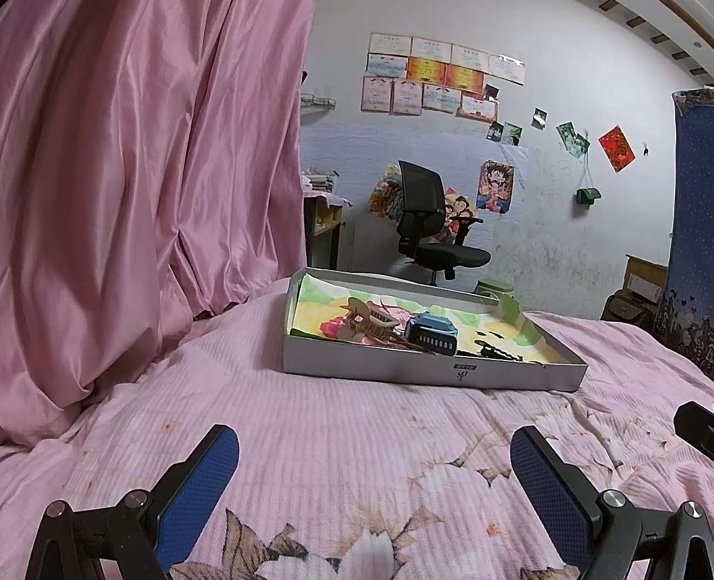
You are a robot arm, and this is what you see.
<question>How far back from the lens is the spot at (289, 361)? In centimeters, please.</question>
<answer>27.2</answer>
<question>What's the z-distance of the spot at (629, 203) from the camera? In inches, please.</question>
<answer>79.8</answer>
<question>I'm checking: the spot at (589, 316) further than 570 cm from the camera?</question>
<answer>No.</answer>
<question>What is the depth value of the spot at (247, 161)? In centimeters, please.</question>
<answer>101.3</answer>
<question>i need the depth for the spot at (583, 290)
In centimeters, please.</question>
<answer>223.9</answer>
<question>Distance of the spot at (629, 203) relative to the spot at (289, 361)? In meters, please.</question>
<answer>3.024</answer>
